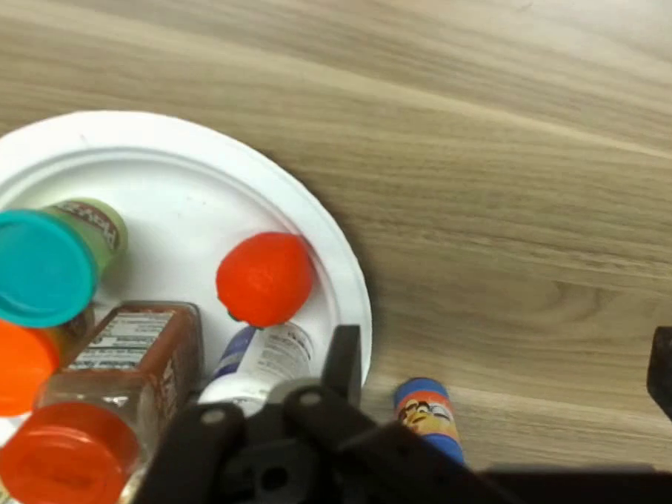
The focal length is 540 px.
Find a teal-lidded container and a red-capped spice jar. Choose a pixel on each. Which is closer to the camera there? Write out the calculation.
Teal-lidded container: at (35, 253), depth ≈ 22.1 cm
Red-capped spice jar: at (78, 447), depth ≈ 19.2 cm
Compare the depths: 19.2 < 22.1
Closer: red-capped spice jar
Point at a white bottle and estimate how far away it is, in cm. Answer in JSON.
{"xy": [266, 358], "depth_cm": 25.7}
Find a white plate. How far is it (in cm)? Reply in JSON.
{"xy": [200, 193], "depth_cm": 26.7}
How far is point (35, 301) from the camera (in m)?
0.229
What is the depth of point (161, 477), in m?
0.091
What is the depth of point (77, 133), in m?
0.241
